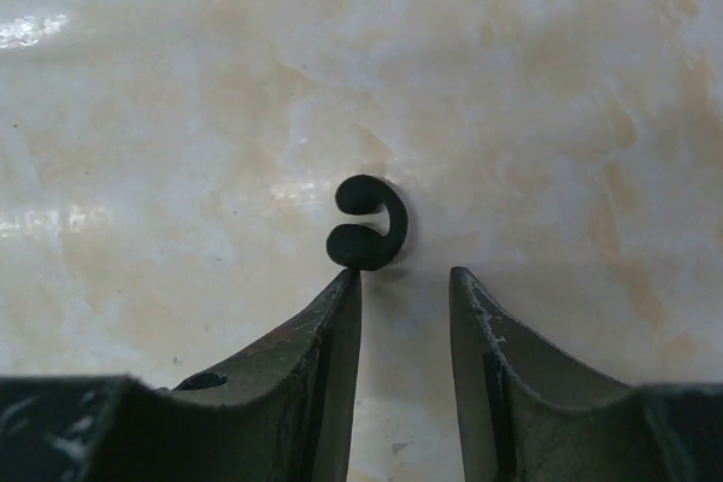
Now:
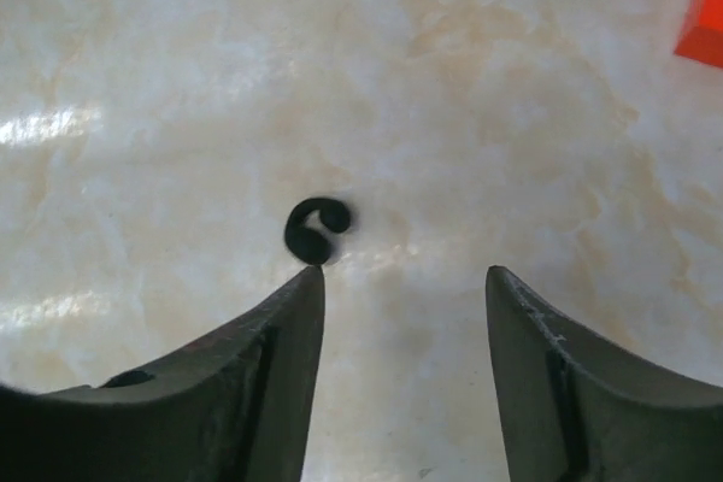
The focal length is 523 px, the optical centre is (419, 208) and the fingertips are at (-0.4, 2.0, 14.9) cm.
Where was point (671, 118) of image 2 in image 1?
out of view
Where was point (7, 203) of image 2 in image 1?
out of view
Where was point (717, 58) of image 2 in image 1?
out of view
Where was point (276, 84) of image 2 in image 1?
out of view
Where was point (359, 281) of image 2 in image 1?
[326, 215]
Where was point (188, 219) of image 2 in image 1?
[111, 135]
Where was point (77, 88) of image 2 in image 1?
out of view
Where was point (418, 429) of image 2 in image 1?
[394, 396]
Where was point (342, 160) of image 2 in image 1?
[304, 64]
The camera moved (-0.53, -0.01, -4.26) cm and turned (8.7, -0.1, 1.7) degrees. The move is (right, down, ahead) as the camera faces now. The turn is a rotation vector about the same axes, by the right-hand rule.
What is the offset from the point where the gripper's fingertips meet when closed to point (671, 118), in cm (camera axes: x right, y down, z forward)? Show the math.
Same point in image 1: out of view, so can't triangulate
Estimated depth ≈ 18.8 cm
Right of the camera = (x - centre x) × depth / focal length = (671 - 419) × 18.8 / 523 = 9.1 cm
Down from the camera = (y - centre y) × depth / focal length = (118 - 208) × 18.8 / 523 = -3.2 cm
From the fingertips = (right, down, depth) - fingertips = (9.1, -3.2, 18.8) - (-0.4, 2.0, 14.9) = (9.5, -5.2, 3.9) cm
Between the fingers? no
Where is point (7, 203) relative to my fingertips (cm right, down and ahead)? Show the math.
Same point in image 1: out of view, so can't triangulate
Estimated depth ≈ 22.1 cm
Right of the camera ≈ -17.7 cm
Down from the camera ≈ -0.2 cm
From the fingertips = (right, down, depth) - fingertips = (-17.7, -0.2, 22.1) - (-0.4, 2.0, 14.9) = (-17.3, -2.2, 7.2) cm
Between the fingers? no
